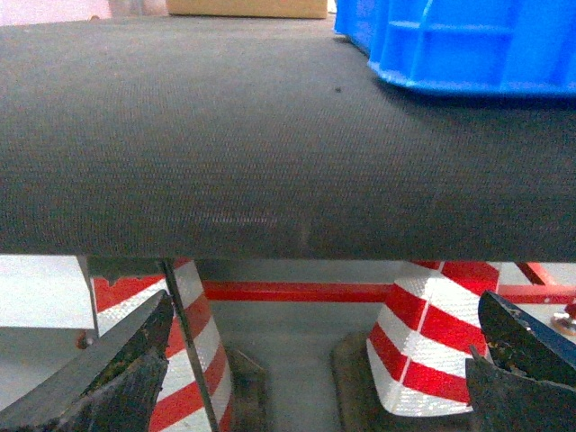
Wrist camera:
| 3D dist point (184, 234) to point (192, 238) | 4 mm. |
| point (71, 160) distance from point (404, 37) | 170 mm. |
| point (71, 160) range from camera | 165 mm. |
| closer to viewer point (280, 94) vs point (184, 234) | Point (184, 234). |
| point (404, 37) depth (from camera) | 181 mm. |
